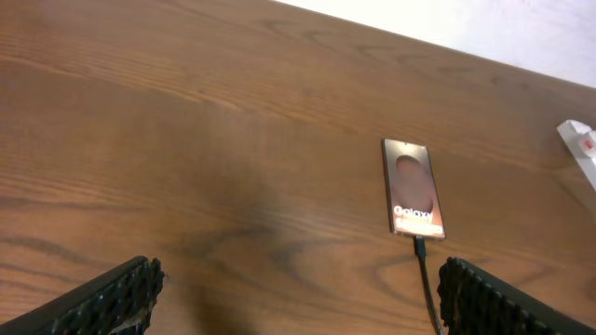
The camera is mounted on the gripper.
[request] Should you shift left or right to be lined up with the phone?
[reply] right
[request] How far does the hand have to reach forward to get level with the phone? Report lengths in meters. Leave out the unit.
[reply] 0.296
